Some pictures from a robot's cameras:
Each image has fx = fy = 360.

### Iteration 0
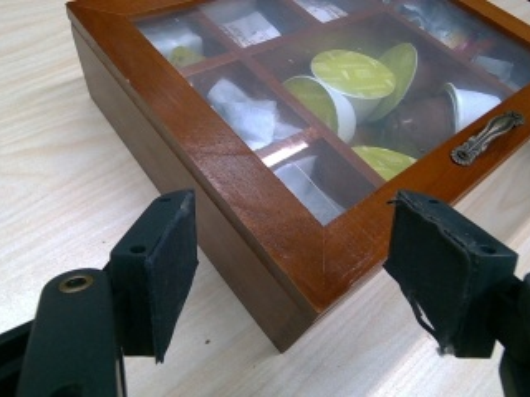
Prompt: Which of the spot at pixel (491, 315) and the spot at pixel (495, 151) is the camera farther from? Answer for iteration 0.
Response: The spot at pixel (495, 151)


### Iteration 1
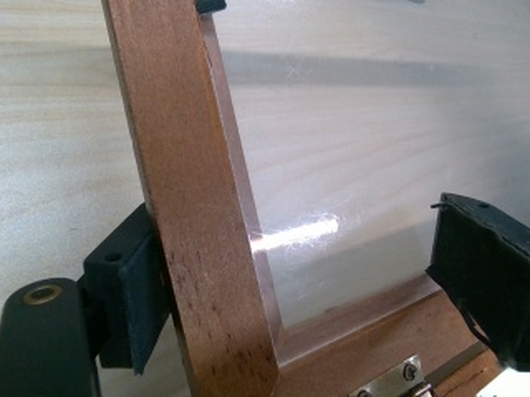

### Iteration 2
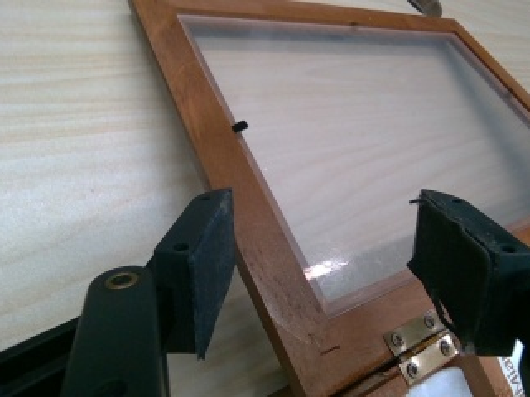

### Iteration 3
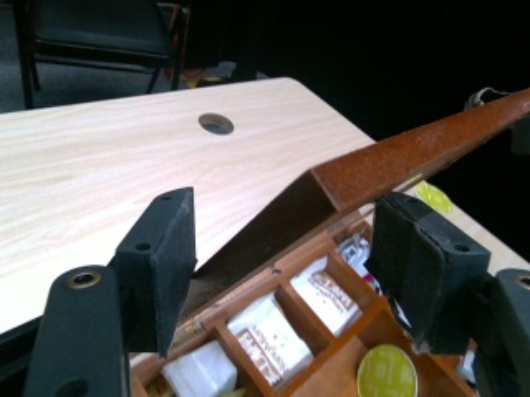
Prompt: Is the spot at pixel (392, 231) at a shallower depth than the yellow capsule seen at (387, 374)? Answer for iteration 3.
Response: Yes


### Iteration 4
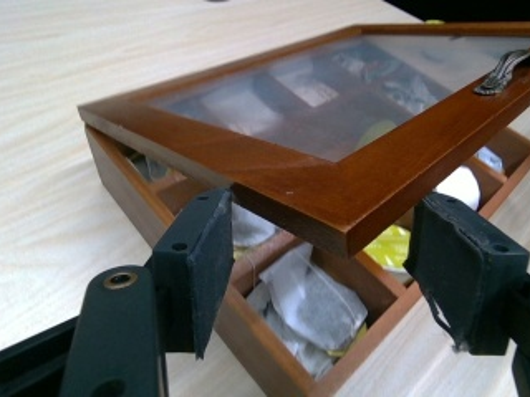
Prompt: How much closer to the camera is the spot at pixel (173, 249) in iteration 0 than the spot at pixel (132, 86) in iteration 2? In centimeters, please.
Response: 8.8 cm

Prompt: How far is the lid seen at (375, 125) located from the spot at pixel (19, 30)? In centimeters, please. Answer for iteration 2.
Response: 18.6 cm

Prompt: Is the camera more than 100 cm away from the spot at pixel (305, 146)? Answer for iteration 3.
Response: No

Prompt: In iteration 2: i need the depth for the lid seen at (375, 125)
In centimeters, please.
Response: 22.2 cm

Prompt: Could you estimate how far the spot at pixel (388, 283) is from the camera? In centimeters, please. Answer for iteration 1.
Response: 16.0 cm

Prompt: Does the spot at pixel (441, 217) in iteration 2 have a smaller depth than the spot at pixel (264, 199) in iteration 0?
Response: Yes

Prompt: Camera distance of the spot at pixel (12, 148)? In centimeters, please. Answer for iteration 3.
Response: 34.4 cm

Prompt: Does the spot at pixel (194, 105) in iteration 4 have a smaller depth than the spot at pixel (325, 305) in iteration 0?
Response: No

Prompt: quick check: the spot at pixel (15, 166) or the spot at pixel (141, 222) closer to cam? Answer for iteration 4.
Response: The spot at pixel (141, 222)

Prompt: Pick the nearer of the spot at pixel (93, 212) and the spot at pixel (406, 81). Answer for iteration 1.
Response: The spot at pixel (93, 212)

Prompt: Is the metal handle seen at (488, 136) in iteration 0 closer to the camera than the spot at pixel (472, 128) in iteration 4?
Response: No

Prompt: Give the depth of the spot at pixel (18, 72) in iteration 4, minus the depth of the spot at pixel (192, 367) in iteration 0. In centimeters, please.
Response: 17.2 cm

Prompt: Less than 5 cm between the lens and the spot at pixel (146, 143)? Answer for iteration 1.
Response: No

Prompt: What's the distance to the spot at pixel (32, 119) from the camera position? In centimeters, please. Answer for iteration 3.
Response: 38.1 cm

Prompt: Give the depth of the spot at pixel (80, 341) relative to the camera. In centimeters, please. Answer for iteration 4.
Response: 5.6 cm

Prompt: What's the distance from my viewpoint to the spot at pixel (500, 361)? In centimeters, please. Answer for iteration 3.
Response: 6.2 cm

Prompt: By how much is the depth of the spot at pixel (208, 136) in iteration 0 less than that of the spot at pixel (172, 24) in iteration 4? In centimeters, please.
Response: 27.2 cm

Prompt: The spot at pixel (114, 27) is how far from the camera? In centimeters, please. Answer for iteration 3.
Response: 102.4 cm

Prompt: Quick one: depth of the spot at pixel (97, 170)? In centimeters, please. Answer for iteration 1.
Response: 13.0 cm

